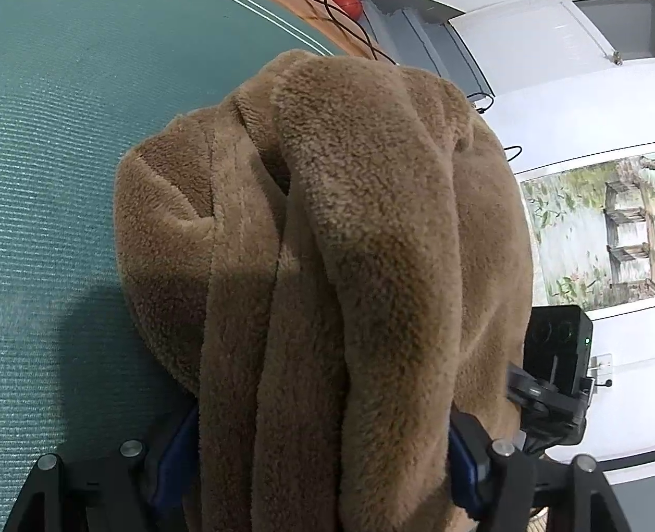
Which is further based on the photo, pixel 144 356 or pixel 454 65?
pixel 454 65

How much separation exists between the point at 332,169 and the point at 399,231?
0.066 feet

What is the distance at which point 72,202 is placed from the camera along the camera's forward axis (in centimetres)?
10.9

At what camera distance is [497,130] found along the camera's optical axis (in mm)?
1342

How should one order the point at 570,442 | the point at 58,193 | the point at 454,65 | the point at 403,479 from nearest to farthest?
the point at 403,479
the point at 58,193
the point at 570,442
the point at 454,65

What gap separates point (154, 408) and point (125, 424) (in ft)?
0.055

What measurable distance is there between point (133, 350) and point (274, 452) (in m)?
0.091

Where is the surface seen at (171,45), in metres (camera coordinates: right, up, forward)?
(-0.107, 0.161, 0.166)

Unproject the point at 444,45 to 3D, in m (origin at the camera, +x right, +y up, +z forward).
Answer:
(0.736, 1.398, 1.550)

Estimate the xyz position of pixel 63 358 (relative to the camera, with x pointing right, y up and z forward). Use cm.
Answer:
(-10.8, -3.5, 9.3)

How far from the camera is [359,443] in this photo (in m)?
0.063

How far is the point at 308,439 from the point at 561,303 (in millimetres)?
1471

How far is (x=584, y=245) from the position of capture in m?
1.052

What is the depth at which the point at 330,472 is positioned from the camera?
0.065 meters

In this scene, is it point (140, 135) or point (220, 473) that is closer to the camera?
point (220, 473)

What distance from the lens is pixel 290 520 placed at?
0.062 metres

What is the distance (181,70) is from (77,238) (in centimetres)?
13.6

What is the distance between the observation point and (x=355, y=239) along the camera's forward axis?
0.066 meters

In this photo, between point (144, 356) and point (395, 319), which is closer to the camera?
point (395, 319)

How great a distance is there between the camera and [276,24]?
27.3cm

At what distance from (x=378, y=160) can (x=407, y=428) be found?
0.198 ft

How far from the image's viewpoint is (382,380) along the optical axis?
0.212ft

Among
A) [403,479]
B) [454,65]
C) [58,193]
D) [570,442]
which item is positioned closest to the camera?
[403,479]
